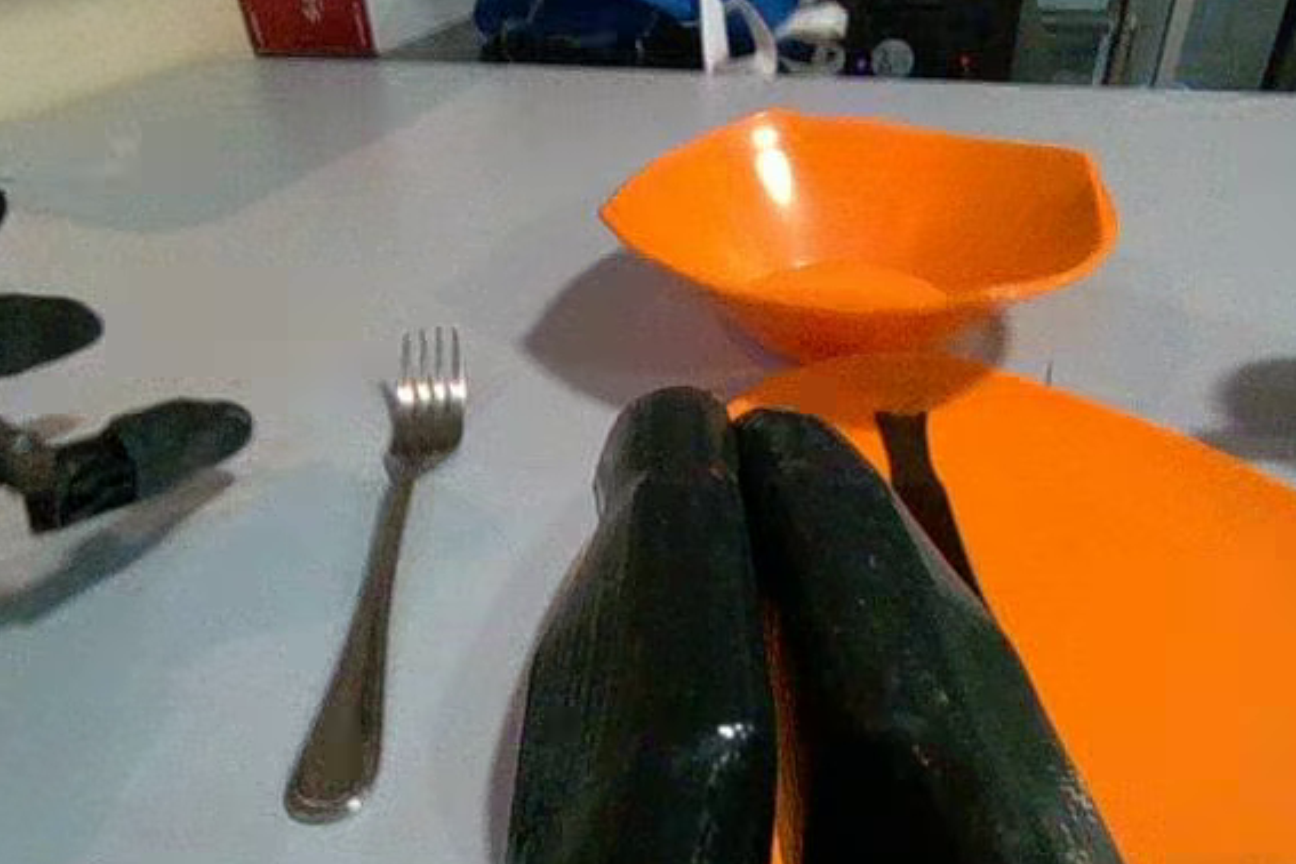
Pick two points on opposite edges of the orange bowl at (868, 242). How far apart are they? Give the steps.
Actual size ≈ 17.1 cm
Edges: (601, 212), (1094, 269)
Size in the image = √((1094 - 601)² + (269 - 212)²) = 496 px
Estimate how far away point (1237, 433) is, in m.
0.306
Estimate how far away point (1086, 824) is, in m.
0.056
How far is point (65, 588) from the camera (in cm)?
26.8
